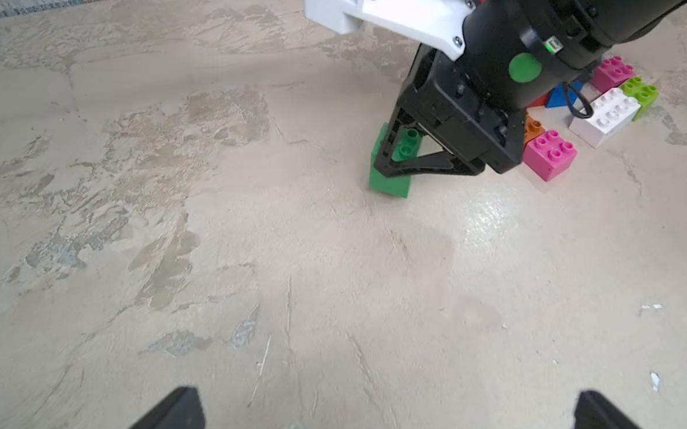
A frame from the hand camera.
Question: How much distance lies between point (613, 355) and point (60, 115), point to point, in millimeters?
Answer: 490 mm

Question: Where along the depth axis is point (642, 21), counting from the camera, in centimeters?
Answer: 14.4 cm

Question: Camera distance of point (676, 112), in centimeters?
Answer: 35.3 cm

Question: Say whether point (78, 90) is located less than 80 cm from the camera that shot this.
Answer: yes

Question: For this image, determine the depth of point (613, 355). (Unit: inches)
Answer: 9.3 in

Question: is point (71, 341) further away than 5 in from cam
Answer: yes

